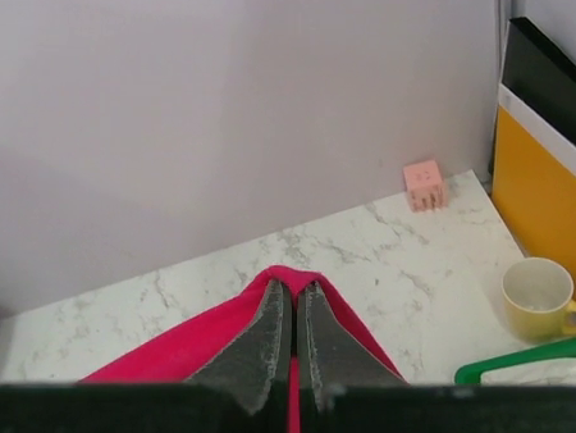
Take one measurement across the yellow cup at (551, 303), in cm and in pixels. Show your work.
Physical size ~ 9.6 cm
Opposite edges: (545, 259), (557, 336)
Size in the image = sqrt((557 - 545)**2 + (336 - 259)**2) = 78 px
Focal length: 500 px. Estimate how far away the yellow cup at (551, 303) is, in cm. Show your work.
Distance from the camera = focal length * physical size / size in the image = 500 * 9.6 / 78 = 61.5 cm
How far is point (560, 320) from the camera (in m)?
0.593
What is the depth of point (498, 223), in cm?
80.0
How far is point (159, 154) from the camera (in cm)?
78.1
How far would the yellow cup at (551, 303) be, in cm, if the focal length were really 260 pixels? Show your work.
Distance from the camera = focal length * physical size / size in the image = 260 * 9.6 / 78 = 32.0 cm
